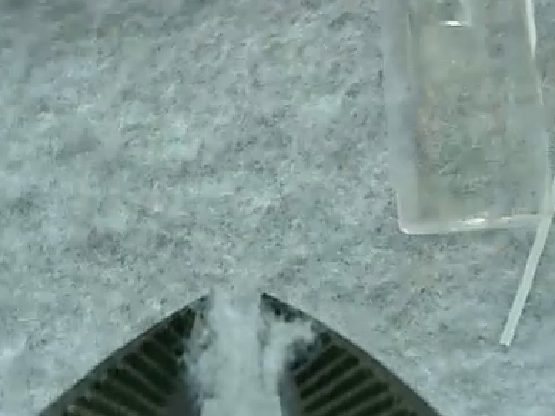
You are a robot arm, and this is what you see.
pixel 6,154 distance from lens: 0.217 m
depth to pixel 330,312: 0.208 m
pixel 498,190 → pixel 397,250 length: 0.037 m
